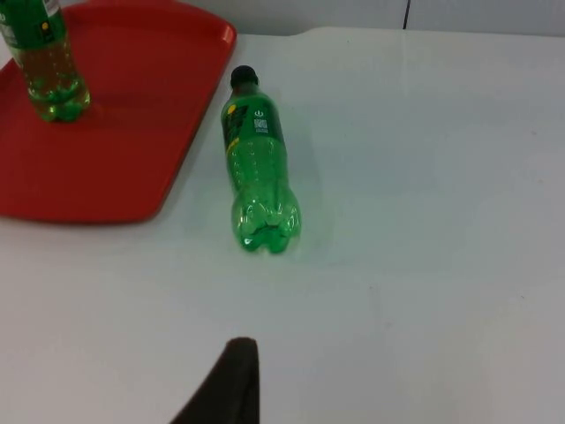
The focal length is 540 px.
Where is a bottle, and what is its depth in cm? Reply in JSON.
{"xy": [266, 212], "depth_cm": 45.9}
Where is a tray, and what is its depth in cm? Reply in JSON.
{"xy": [152, 56], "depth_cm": 68.7}
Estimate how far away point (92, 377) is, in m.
0.414
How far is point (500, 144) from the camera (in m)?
0.578
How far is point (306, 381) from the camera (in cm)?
40.9
